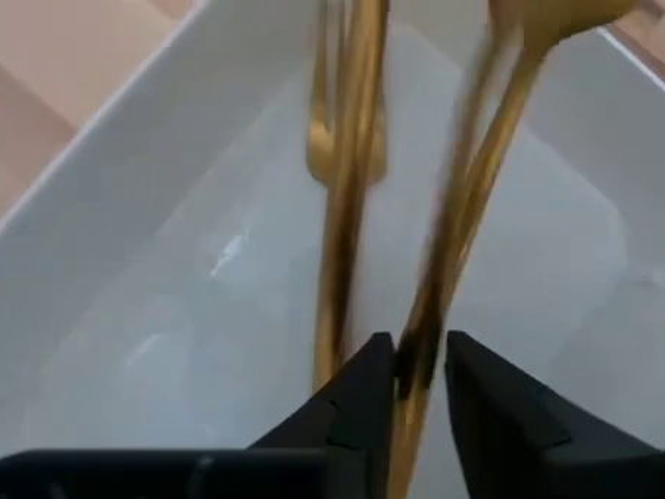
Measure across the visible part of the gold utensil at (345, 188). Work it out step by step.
Physical span ~ 9.8 cm
Endpoints: (344, 351), (347, 37)
Span in the image = sqrt((347 - 344)**2 + (351 - 37)**2) = 314 px
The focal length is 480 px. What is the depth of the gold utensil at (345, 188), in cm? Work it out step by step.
Distance = focal length * physical span / span in the image = 480 * 9.8 / 314 = 15.0 cm
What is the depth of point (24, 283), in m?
0.14
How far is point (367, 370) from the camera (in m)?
0.08
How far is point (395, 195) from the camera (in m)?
0.15
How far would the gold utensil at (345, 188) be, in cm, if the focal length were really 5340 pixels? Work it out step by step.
Distance = focal length * physical span / span in the image = 5340 * 9.8 / 314 = 166.7 cm
